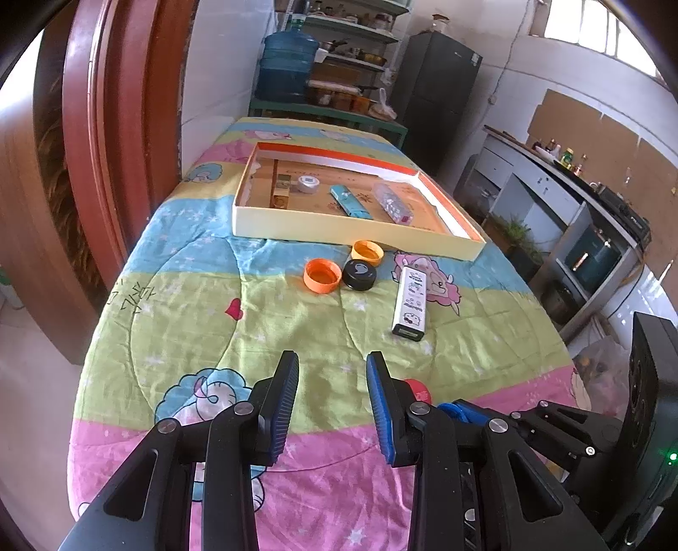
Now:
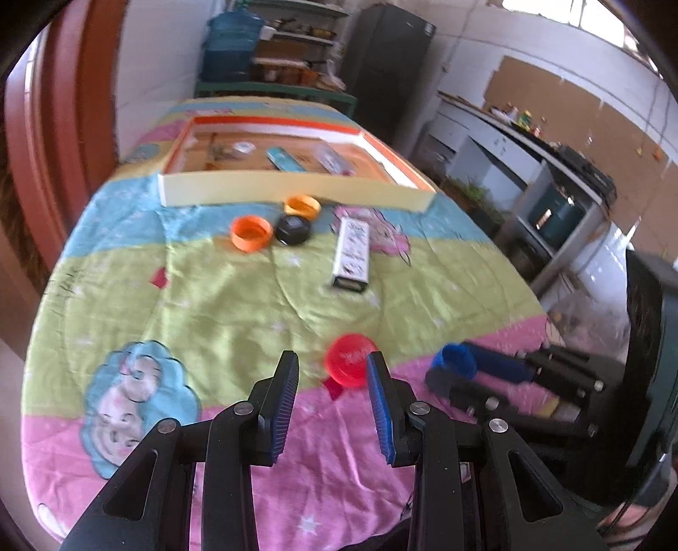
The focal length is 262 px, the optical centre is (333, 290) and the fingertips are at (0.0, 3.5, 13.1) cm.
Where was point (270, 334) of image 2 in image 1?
[339, 374]
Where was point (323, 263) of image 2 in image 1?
[385, 310]
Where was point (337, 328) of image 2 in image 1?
[396, 372]
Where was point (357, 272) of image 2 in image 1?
[415, 322]
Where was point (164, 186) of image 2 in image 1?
[236, 216]
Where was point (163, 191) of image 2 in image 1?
[235, 221]
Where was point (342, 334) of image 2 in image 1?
[400, 378]
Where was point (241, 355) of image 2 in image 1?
[313, 390]
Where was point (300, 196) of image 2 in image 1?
[366, 241]
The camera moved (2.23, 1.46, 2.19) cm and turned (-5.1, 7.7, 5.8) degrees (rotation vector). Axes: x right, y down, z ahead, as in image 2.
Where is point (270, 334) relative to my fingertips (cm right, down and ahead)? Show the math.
In image 1: (339, 374)
Lens distortion: small
Without the rotation = (339, 374) rotated by (5.1, -7.7, -5.8) degrees = (311, 350)
Disparity in x = 311 - 270 = 41 px
Pixels from centre = 311 - 333 = -22 px
Depth = (focal length × move right - pixels from centre × move ahead) / disparity = (262 × 2.23 - (-22) × 2.19) / 41 = (584.26 - (-48.18)) / 41 = 632.44 / 41 = 15.4 cm
Right of the camera = (x - centre x) × depth / focal length = (270 - 333) × 15.4 / 262 = -3.7 cm
Down from the camera = (y - centre y) × depth / focal length = (334 - 290) × 15.4 / 262 = 2.6 cm
Offset = (right, down, depth) - fingertips = (-3.7, 2.6, 15.4) - (0.0, 3.5, 13.1) = (-3.7, -0.9, 2.3) cm
Would closing now pinch that exact spot? no
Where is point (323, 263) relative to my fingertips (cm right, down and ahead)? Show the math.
In image 1: (385, 310)
Lens distortion: small
Without the rotation = (385, 310) rotated by (5.1, -7.7, -5.8) degrees = (350, 283)
Disparity in x = 350 - 323 = 27 px
Pixels from centre = 350 - 333 = 17 px
Depth = (focal length × move right - pixels from centre × move ahead) / disparity = (262 × 2.23 - 17 × 2.19) / 27 = (584.26 - 37.23) / 27 = 547.03 / 27 = 20.3 cm
Right of the camera = (x - centre x) × depth / focal length = (323 - 333) × 20.3 / 262 = -0.8 cm
Down from the camera = (y - centre y) × depth / focal length = (263 - 290) × 20.3 / 262 = -2.1 cm
Offset = (right, down, depth) - fingertips = (-0.8, -2.1, 20.3) - (0.0, 3.5, 13.1) = (-0.8, -5.6, 7.2) cm
Would closing now pinch that exact spot? no
